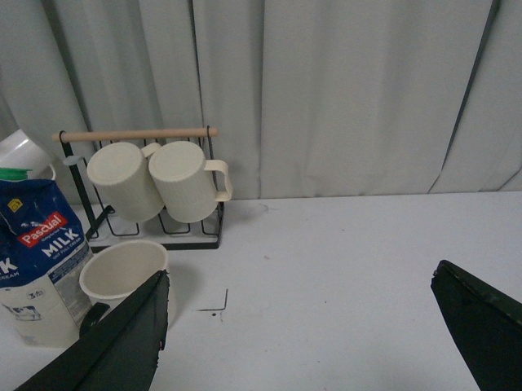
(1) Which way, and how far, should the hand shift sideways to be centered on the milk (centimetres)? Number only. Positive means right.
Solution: -22
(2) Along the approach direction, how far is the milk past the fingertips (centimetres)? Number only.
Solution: 17
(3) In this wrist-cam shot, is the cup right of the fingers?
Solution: no
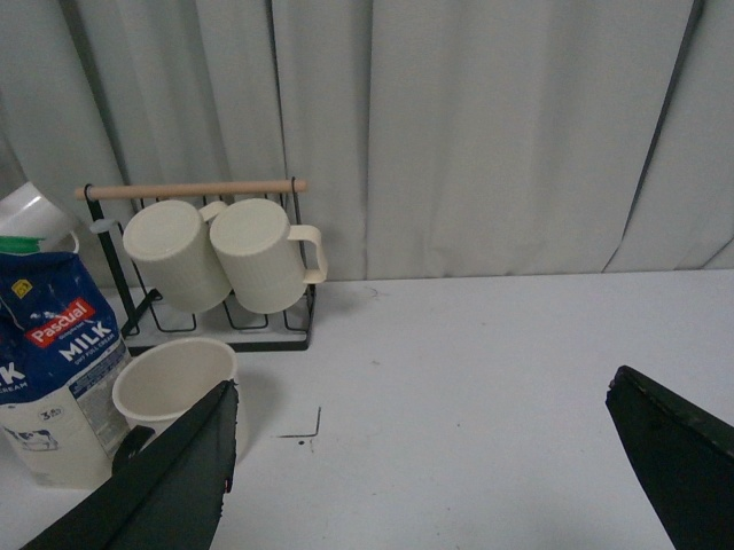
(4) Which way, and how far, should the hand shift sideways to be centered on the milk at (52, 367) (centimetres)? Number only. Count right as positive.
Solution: -23
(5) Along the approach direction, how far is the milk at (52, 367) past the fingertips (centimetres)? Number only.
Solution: 16
